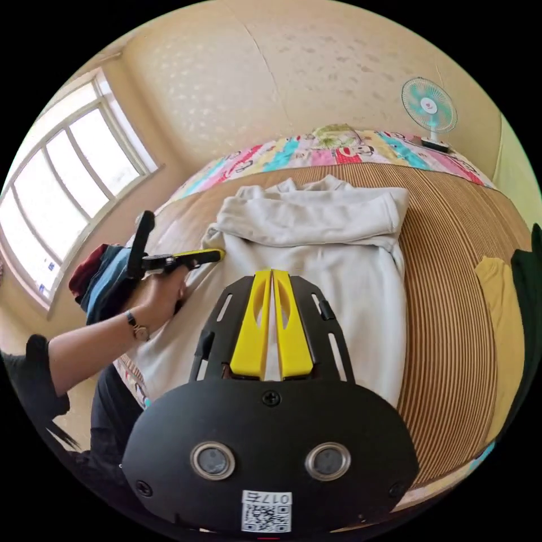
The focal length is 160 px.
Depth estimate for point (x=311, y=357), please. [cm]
Approx. 6.3 cm.
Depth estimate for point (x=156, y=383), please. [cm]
Approx. 20.0 cm.
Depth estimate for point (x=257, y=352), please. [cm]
Approx. 6.6 cm.
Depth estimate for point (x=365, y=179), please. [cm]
Approx. 34.7 cm.
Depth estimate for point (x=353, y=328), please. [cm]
Approx. 16.8 cm.
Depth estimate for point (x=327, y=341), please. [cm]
Approx. 6.8 cm.
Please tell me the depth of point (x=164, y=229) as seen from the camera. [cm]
Approx. 60.2 cm.
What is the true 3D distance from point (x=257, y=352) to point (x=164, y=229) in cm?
Approx. 75.6 cm.
